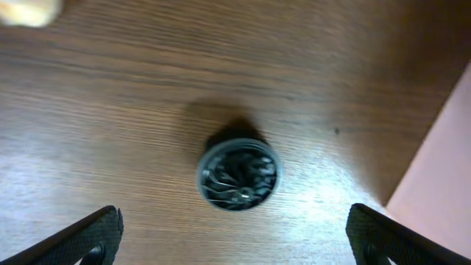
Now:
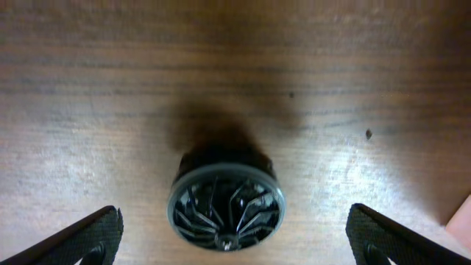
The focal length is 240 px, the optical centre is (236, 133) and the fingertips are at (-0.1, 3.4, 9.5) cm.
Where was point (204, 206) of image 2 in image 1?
[229, 169]
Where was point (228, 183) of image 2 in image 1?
[246, 152]
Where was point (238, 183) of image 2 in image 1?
[252, 153]
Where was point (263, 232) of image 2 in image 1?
[267, 193]
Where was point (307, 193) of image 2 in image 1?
[293, 174]
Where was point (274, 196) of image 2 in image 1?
[276, 166]
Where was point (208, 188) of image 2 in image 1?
[233, 156]
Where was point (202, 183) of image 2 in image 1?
[227, 153]
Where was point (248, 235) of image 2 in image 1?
[257, 194]
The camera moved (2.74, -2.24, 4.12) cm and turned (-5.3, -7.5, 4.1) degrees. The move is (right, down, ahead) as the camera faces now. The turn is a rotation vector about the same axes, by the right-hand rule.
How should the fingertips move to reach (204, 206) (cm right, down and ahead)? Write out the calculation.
Match in image 1: (229, 169)
Lens distortion: small
With the camera's turn undone = (229, 169) rotated by (5.3, 7.5, -4.1) degrees = (262, 146)
Parallax in y = 146 − 206 = -60 px
Pixels from centre = 146 − 133 = 13 px
Depth = (focal length × move down − pixels from centre × move ahead) ÷ parallax = (240 × (-2.24) − 13 × 4.12) ÷ (-60) = (-537.6 − 53.56) ÷ (-60) = -591.16 ÷ (-60) = 9.9 cm
Right of the camera = (x − centre x) × depth ÷ focal length = (204 − 236) × 9.9 ÷ 240 = -1.3 cm
Down from the camera = (y − centre y) × depth ÷ focal length = (206 − 133) × 9.9 ÷ 240 = 3.0 cm
Offset = (right, down, depth) − fingertips = (-1.3, 3.0, 9.9) − (-0.1, 3.4, 9.5) = (-1.2, -0.4, 0.4) cm
Between the fingers? yes
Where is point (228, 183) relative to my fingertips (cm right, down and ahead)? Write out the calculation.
Match in image 1: (246, 152)
Lens distortion: small
With the camera's turn undone = (246, 152) rotated by (5.3, 7.5, -4.1) degrees = (278, 128)
Parallax in y = 128 − 183 = -55 px
Pixels from centre = 128 − 133 = -5 px
Depth = (focal length × move down − pixels from centre × move ahead) ÷ parallax = (240 × (-2.24) − (-5) × 4.12) ÷ (-55) = (-537.6 − (-20.6)) ÷ (-55) = -517 ÷ (-55) = 9.4 cm
Right of the camera = (x − centre x) × depth ÷ focal length = (228 − 236) × 9.4 ÷ 240 = -0.3 cm
Down from the camera = (y − centre y) × depth ÷ focal length = (183 − 133) × 9.4 ÷ 240 = 2.0 cm
Offset = (right, down, depth) − fingertips = (-0.3, 2.0, 9.4) − (-0.1, 3.4, 9.5) = (-0.2, -1.4, -0.1) cm
Between the fingers? maybe
